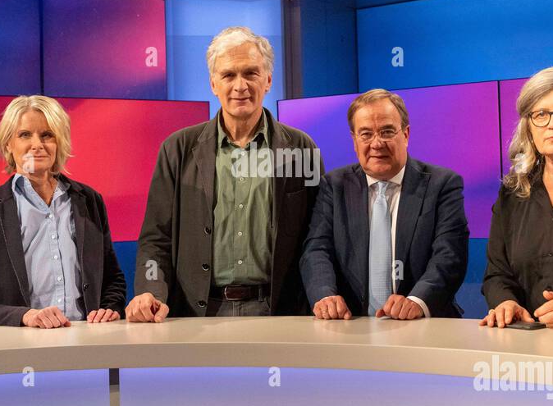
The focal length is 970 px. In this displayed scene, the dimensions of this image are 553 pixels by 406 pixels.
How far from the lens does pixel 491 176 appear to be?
500 cm

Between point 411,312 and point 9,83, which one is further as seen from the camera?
point 9,83

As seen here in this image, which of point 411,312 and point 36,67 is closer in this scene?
point 411,312

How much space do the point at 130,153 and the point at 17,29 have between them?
1.30m

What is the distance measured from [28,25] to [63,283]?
3.76 metres

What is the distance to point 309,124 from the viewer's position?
220 inches

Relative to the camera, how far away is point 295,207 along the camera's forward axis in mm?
2938

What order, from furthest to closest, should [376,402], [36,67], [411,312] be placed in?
[36,67] → [411,312] → [376,402]

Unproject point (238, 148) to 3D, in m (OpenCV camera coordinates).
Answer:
(-0.12, -0.17, 2.98)

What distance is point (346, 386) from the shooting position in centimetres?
217

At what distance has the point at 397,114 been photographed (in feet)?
9.52

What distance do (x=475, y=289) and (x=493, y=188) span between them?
29.0 inches

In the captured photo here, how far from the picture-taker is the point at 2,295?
279cm

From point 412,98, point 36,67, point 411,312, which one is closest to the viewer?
point 411,312

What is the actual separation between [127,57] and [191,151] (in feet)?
12.2

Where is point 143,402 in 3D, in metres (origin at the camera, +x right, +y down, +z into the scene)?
(-0.31, 0.47, 2.28)

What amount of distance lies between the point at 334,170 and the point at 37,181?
2.95 ft

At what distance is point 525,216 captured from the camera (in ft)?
8.76

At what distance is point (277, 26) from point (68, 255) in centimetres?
391

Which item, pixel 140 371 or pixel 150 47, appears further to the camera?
pixel 150 47

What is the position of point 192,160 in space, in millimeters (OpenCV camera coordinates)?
(-258, -131, 2988)

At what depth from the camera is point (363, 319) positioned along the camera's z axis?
2.64m

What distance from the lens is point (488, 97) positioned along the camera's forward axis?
16.3 ft
